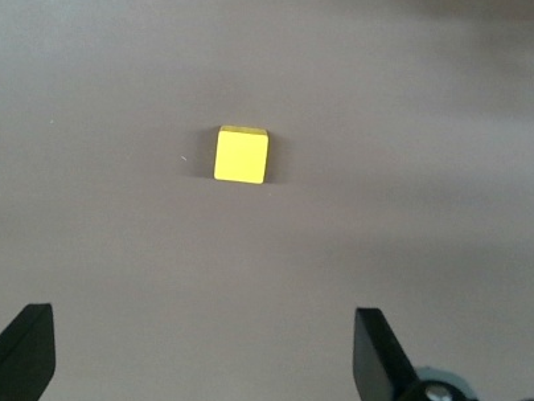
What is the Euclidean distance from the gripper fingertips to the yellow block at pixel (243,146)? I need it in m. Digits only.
0.35

